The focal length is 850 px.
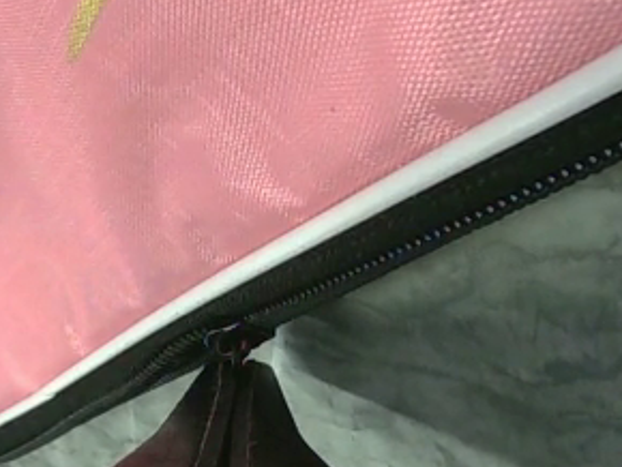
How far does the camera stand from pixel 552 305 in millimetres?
110

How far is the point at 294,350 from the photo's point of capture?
15.1 cm

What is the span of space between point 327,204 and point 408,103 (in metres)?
0.018

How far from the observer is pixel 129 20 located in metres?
0.117

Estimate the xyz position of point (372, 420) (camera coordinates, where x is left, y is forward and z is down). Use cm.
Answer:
(-1.1, 14.7, 3.3)

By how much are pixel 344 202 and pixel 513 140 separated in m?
0.024

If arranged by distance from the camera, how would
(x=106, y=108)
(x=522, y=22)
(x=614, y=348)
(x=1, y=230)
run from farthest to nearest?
(x=1, y=230), (x=106, y=108), (x=614, y=348), (x=522, y=22)

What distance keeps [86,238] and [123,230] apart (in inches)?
0.46

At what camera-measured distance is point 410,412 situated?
13.9cm

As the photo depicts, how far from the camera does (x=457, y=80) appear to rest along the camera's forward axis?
0.092 m

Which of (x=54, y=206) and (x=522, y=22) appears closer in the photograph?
(x=522, y=22)

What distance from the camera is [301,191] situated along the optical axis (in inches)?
4.32

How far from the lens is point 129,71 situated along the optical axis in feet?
0.400

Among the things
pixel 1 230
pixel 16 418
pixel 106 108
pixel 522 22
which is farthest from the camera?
pixel 16 418

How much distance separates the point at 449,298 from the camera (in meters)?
0.121

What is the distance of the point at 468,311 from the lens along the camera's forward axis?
4.71 inches

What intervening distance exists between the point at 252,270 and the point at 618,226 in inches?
1.86

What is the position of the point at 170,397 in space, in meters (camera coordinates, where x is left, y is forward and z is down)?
(0.032, 0.191, 0.038)

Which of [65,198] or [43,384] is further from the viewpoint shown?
[43,384]

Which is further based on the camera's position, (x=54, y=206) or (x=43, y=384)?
(x=43, y=384)

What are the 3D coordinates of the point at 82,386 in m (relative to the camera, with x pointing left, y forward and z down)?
(0.047, 0.170, 0.032)

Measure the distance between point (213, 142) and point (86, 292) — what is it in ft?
0.167
